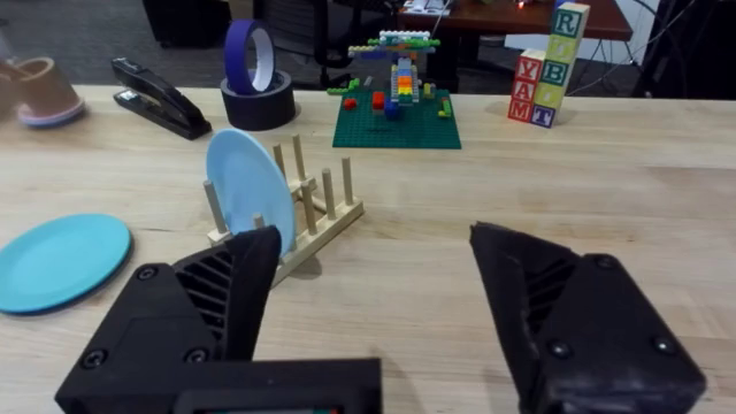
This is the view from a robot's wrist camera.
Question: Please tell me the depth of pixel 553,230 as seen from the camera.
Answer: 411 mm

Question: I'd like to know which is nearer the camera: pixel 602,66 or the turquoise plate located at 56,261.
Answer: the turquoise plate located at 56,261

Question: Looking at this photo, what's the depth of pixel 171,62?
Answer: 2961 mm

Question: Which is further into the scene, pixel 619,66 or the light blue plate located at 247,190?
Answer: pixel 619,66

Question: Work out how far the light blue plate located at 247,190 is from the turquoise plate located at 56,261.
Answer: 192 mm

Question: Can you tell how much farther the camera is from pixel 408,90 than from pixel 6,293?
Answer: 146 mm

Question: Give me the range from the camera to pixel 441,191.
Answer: 459 mm

